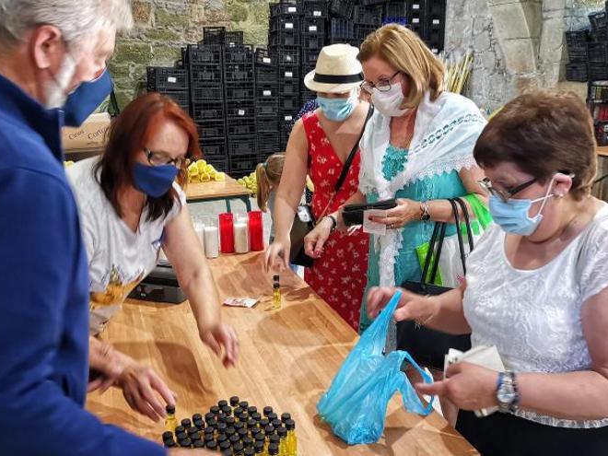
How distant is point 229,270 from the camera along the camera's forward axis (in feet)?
8.65

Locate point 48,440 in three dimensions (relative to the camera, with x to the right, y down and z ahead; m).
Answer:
(-0.33, 0.27, 0.79)

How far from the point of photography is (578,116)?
4.58ft

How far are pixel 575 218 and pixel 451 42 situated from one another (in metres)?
7.93

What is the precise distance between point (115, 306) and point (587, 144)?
54.1 inches

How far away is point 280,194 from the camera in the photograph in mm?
2735

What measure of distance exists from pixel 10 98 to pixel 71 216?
184 millimetres

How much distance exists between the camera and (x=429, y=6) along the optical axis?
9.05 m

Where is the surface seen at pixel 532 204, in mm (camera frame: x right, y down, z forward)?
(531, -53, 1430)

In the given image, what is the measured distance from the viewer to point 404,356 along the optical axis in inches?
57.9

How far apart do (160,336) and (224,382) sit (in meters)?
0.39

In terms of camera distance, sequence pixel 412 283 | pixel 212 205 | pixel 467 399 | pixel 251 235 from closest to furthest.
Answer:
pixel 467 399 < pixel 412 283 < pixel 251 235 < pixel 212 205

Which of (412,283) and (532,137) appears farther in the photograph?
(412,283)

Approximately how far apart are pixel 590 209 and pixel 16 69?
1.24 meters

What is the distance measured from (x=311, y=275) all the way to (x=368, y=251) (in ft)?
0.90

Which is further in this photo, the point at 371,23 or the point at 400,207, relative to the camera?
the point at 371,23

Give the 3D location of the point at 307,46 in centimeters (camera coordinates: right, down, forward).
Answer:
(5, -254, 864)

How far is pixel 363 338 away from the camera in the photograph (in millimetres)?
1552

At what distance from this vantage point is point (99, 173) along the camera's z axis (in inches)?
69.3

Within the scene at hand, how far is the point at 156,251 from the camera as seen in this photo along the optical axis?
6.32 feet

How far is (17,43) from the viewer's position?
2.76 ft

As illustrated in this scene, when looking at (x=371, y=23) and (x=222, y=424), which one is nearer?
(x=222, y=424)

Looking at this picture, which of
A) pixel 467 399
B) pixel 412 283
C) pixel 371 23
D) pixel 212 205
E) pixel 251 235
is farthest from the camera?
pixel 371 23
